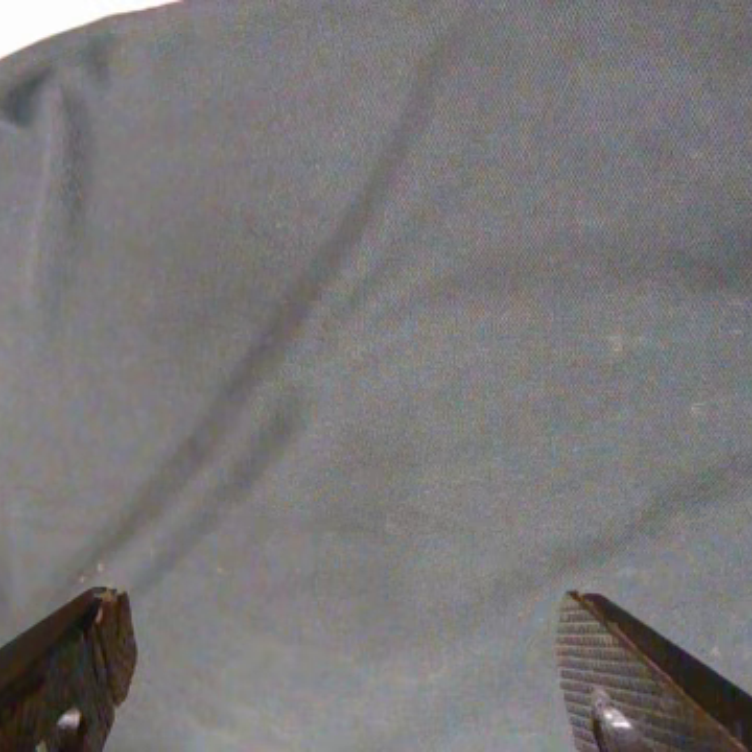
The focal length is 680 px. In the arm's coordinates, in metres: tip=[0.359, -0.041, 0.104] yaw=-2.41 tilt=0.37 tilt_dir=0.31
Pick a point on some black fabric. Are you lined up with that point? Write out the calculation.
Black fabric: at (404, 316)
Where the gripper would land: (479, 391)
Error right in the picture ~ -0.024 m
Error up in the picture ~ 0.021 m
Picture right, in the arm's axes = (cos(yaw), sin(yaw)) = (cos(-2.41), sin(-2.41)) = (-0.744, -0.668)
Picture up, in the arm's axes = (-sin(yaw), cos(yaw)) = (0.668, -0.744)
Move = error right * picture right + error up * picture up = -0.024 * (-0.744, -0.668) + 0.021 * (0.668, -0.744) = (0.032, 0.000) m
New position = tip + move = (0.359, -0.041) + (0.032, 0.000) = (0.391, -0.041) m
Length of the move = sqrt(0.032**2 + 0.000**2) = 0.032 m
Lined up (within 0.02 m)? 0.032 >= 0.02, so no
